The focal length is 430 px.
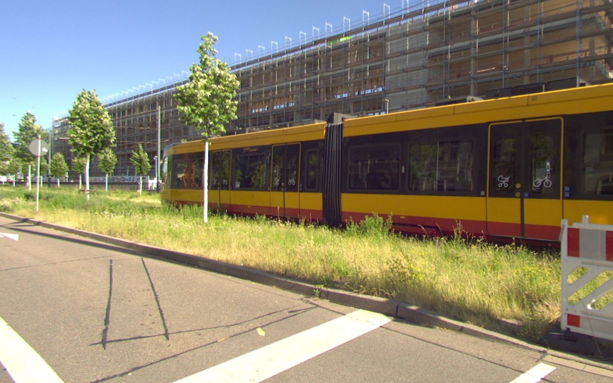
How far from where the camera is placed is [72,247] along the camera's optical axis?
933 centimetres

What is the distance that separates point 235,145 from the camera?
16.6 meters

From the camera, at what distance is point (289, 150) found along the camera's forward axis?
14.1 metres

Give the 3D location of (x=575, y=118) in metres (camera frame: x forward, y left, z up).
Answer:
(7.91, -5.16, 1.35)

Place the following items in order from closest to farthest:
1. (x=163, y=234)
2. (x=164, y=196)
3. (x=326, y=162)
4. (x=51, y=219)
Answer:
1. (x=163, y=234)
2. (x=326, y=162)
3. (x=51, y=219)
4. (x=164, y=196)

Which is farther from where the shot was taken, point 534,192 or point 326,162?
point 326,162

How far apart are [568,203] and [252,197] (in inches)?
410

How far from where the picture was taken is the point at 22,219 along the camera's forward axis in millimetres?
15316

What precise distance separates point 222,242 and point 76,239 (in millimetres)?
4009

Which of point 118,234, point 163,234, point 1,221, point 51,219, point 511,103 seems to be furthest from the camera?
point 1,221

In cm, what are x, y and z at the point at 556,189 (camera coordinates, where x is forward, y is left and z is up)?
(816, -490, 3)

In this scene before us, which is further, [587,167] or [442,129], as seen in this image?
[442,129]

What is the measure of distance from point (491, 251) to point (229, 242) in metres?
5.27

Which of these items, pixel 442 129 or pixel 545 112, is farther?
pixel 442 129

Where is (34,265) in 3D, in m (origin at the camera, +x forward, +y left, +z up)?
(7.43, 4.49, -1.18)

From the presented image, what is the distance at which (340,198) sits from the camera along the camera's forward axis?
12.3m

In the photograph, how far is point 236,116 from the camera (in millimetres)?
13362

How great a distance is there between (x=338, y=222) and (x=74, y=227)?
7338 mm

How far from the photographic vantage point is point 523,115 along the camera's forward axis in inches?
335

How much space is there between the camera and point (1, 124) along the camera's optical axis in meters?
34.6

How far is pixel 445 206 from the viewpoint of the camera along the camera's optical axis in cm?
984

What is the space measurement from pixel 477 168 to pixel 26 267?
9.01 meters

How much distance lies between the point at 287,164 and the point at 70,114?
12.2m
